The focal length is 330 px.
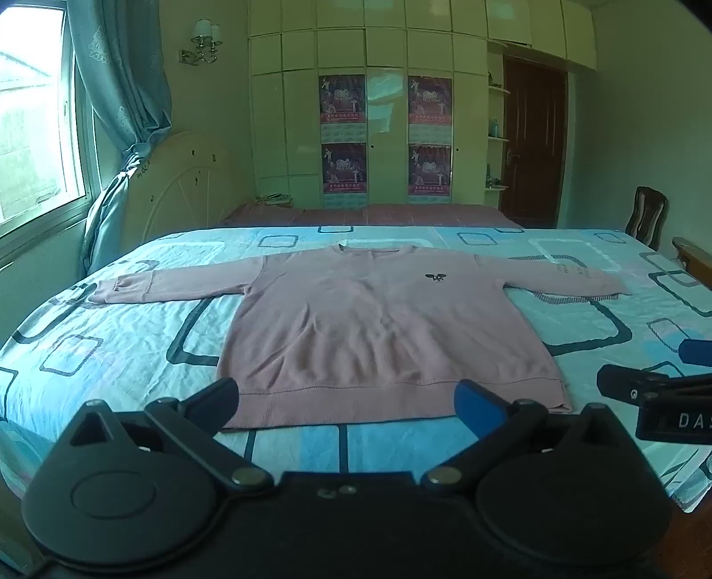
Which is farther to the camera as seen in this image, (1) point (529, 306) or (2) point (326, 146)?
(2) point (326, 146)

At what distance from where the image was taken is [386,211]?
2111 millimetres

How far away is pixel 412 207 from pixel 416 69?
129.9cm

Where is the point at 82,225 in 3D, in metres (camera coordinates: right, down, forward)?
(-0.949, -0.276, 0.878)

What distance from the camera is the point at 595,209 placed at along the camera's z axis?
2.607 meters

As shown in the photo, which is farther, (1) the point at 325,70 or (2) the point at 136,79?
(1) the point at 325,70

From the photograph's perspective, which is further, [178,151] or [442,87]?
[442,87]

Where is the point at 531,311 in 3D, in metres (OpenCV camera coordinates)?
(0.330, 0.016, 0.535)

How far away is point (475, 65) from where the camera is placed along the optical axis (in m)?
2.178

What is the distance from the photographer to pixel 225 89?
1903 mm

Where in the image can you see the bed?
(133, 338)

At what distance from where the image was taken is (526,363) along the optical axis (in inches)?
16.01

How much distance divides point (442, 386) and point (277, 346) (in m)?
0.230

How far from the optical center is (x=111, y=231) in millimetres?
951

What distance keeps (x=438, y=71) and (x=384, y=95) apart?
20.75 inches

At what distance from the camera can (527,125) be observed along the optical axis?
279.3 cm

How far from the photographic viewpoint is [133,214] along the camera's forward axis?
1085 millimetres

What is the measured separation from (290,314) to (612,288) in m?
0.716
